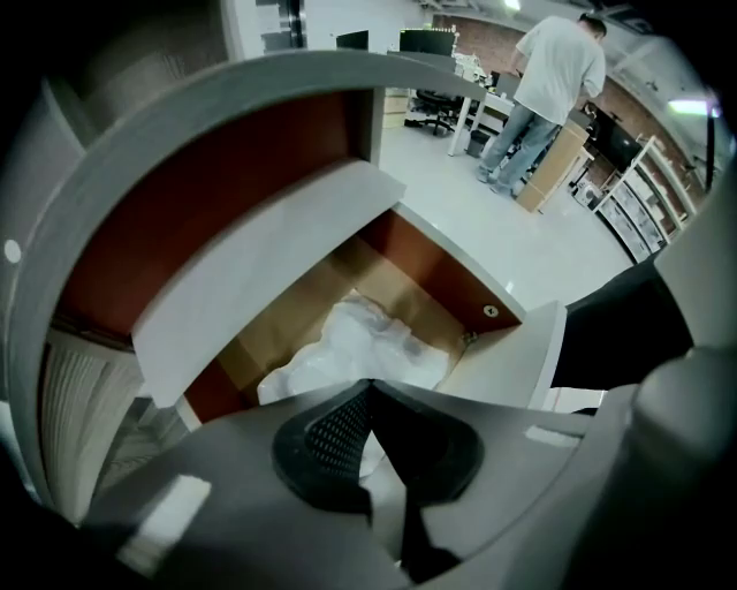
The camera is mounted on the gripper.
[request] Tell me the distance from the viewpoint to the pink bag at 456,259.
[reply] Pink bag not found
